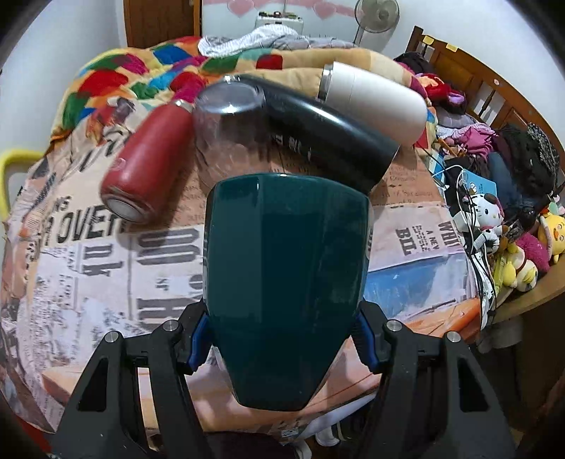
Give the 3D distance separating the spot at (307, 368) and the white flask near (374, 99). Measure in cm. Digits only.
25.4
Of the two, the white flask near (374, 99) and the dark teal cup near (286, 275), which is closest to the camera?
dark teal cup
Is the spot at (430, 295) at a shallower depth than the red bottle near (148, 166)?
No
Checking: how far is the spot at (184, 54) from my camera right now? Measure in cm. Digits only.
59.8
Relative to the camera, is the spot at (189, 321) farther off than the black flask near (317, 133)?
No
